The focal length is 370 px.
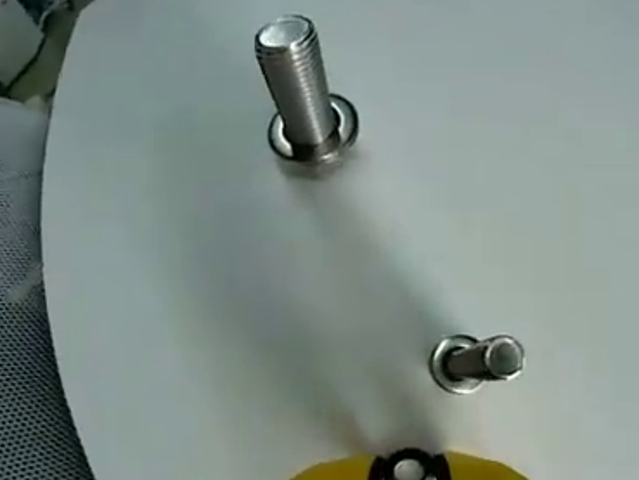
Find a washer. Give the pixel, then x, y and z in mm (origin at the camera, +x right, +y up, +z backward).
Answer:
(409,475), at (28, -80, -104)

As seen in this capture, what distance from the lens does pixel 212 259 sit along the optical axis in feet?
0.491

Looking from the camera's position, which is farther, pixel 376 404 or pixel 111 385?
pixel 111 385

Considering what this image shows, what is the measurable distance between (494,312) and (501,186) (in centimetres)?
5.3

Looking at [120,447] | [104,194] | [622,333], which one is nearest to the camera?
[622,333]

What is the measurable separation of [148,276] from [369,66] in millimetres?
145

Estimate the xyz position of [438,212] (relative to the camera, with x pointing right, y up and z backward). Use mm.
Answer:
(46, 12, -138)

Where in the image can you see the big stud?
(296,87)

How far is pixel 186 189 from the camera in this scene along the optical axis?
0.542 ft

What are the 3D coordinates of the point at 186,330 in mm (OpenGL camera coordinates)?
(-56, -35, -141)

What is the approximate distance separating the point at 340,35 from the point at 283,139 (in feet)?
0.287

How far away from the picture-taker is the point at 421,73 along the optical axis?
0.165 metres

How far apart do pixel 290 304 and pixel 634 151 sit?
18.2cm

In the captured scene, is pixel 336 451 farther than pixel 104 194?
No

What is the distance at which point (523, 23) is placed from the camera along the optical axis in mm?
173

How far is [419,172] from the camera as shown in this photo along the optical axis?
14.5 centimetres

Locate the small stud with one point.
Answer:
(478,361)

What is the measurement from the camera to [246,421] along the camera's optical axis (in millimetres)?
124

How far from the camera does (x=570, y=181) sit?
5.21 inches

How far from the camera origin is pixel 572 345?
0.109 metres
